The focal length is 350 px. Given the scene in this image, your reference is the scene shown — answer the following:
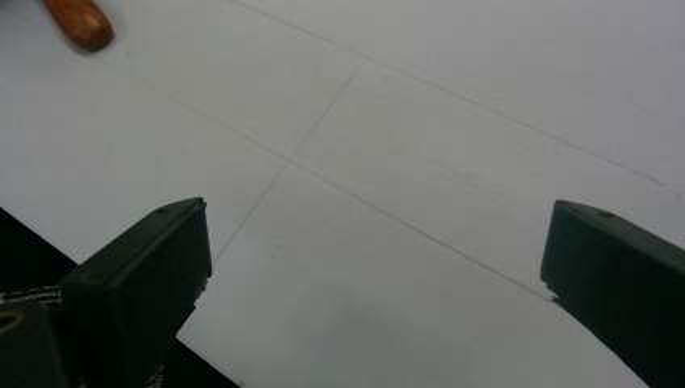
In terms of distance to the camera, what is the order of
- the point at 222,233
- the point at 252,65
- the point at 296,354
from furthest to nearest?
the point at 252,65 → the point at 222,233 → the point at 296,354

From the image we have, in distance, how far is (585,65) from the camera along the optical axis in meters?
0.233

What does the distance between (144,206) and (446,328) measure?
17.7cm

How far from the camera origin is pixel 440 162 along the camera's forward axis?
0.207 meters

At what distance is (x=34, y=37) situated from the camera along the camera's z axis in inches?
10.08

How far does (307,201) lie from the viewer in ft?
0.653

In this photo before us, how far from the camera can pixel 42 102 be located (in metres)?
0.232

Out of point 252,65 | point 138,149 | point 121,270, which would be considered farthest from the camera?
point 252,65

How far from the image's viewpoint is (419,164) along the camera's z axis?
20.6 centimetres

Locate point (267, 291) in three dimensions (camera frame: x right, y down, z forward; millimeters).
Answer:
(-38, 50, 180)

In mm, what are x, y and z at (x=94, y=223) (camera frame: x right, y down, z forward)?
(-140, 17, 197)

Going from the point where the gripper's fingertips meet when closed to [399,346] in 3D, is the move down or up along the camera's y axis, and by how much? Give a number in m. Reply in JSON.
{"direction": "down", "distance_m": 0.067}

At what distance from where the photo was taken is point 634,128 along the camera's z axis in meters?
0.213

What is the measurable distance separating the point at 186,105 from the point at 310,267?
0.444 feet

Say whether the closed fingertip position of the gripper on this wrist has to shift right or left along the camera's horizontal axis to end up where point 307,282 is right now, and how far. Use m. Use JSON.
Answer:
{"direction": "left", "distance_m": 0.026}

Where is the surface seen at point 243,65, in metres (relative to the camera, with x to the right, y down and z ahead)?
(-0.068, -0.088, 0.240)

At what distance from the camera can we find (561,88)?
226 mm

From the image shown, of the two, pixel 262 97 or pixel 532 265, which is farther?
pixel 262 97

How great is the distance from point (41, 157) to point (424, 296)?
0.242m

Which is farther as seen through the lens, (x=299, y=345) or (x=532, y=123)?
(x=532, y=123)

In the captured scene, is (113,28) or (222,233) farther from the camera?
(113,28)

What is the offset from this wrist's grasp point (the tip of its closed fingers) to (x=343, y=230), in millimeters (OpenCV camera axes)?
(-8, 13, 79)

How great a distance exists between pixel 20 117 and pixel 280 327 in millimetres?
221

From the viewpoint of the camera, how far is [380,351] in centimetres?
16.7

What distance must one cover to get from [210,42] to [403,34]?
0.448 ft

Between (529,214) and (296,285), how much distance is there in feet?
0.433

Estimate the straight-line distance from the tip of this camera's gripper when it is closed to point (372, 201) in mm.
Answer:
86
